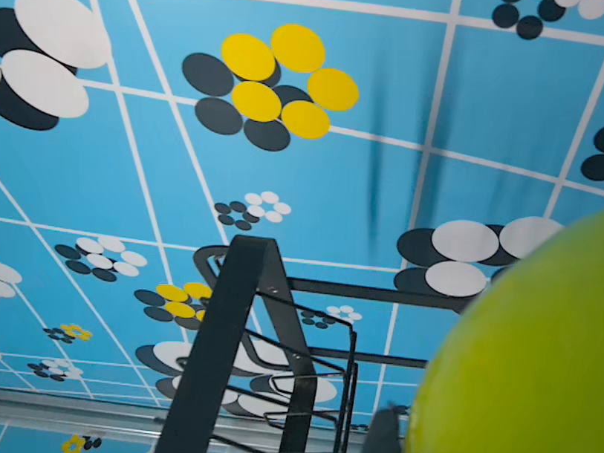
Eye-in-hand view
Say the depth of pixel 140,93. approx. 353 millimeters
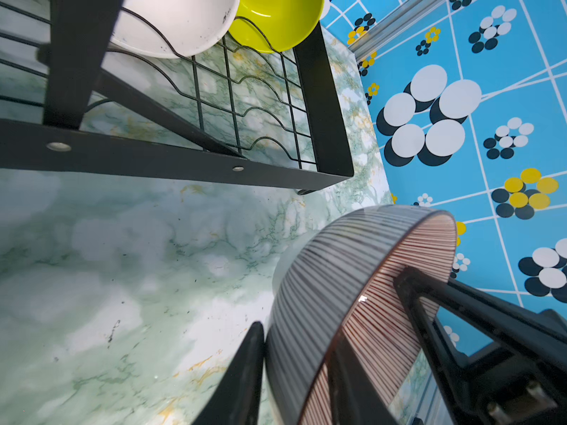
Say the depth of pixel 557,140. approx. 407 millimeters
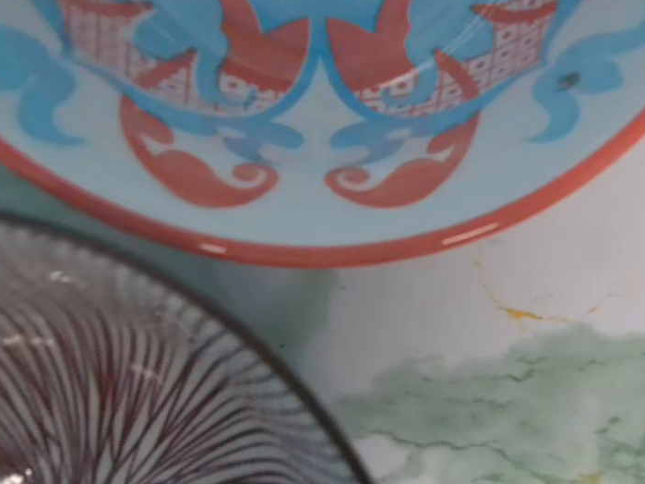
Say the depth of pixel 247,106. approx. 108 millimeters
